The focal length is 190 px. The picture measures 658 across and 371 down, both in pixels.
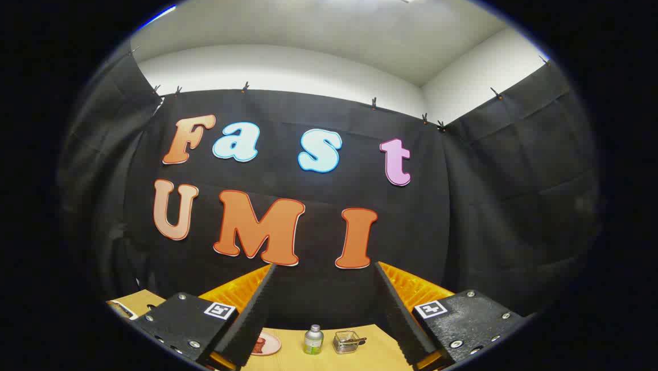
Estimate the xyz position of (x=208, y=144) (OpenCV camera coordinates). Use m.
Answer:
(-0.600, -0.236, 0.769)

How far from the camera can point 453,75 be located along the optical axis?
1.36 m

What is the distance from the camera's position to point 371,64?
179.1 cm

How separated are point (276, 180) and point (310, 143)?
0.26 m

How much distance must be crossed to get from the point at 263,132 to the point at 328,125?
32.8cm

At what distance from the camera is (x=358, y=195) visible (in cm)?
80.6

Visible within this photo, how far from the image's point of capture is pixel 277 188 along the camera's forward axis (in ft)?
2.47

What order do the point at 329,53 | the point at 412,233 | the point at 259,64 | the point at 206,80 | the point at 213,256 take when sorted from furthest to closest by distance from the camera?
the point at 329,53 → the point at 259,64 → the point at 206,80 → the point at 412,233 → the point at 213,256

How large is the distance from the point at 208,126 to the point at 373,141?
35.06 inches

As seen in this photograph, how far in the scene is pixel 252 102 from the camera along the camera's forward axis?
90.4 cm

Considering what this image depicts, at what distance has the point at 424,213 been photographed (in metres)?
0.84

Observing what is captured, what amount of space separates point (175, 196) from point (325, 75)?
1730mm

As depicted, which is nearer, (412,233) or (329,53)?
(412,233)

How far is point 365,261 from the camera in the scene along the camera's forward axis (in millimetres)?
713

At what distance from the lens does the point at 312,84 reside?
1.47 m

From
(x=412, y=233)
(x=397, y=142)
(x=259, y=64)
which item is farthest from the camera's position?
(x=259, y=64)

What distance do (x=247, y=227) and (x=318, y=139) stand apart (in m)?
0.55

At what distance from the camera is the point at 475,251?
633 millimetres

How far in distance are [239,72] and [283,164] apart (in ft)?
4.75

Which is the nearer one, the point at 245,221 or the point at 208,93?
the point at 245,221

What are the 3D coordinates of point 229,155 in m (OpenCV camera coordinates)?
(-0.461, -0.162, 0.767)

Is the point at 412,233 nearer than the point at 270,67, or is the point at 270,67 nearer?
the point at 412,233

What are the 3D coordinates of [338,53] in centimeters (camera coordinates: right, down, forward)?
(11.8, -181.5, 170.6)
